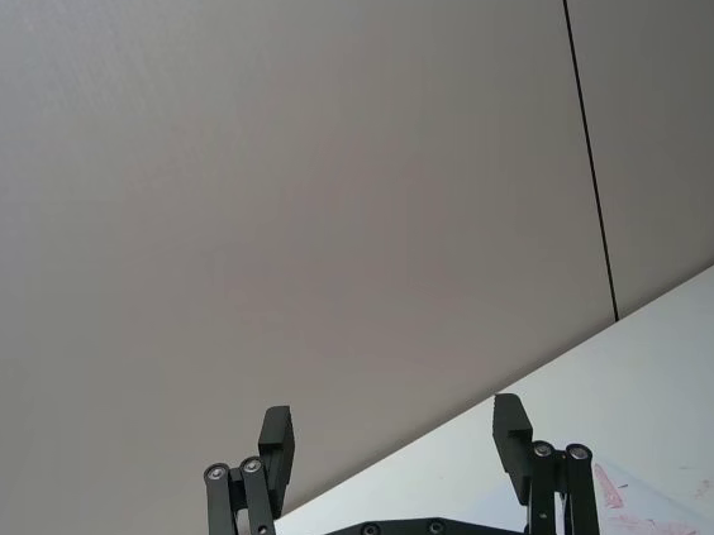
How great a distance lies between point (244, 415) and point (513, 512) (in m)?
0.207

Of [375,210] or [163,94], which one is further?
[375,210]

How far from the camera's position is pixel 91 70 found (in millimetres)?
309

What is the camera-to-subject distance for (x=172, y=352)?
362 mm

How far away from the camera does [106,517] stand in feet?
1.195

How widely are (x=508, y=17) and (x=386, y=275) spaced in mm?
255

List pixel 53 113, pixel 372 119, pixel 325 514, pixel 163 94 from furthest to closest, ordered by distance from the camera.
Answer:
pixel 372 119, pixel 325 514, pixel 163 94, pixel 53 113

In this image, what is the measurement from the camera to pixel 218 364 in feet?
1.240

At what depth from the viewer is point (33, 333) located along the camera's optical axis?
322mm

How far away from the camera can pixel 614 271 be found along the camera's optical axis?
0.563 meters

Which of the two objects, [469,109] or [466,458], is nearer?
[466,458]

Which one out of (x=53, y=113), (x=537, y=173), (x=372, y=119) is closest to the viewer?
(x=53, y=113)

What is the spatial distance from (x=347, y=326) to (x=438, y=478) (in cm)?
13.7

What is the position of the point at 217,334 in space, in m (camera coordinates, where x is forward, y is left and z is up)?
(0.374, 0.104, -0.050)

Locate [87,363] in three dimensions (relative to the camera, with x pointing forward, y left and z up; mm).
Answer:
(339, 182, -65)

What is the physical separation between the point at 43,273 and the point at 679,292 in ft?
1.765

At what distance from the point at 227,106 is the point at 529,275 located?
33.1 centimetres

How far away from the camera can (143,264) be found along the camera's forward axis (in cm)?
34.3

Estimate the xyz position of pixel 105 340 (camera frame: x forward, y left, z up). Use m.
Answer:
(0.341, 0.171, -0.050)

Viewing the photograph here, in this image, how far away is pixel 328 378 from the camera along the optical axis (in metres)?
0.421

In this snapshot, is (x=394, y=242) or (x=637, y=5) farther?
(x=637, y=5)

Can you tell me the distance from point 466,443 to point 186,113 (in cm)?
31.4

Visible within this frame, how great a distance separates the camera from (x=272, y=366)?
0.398 meters
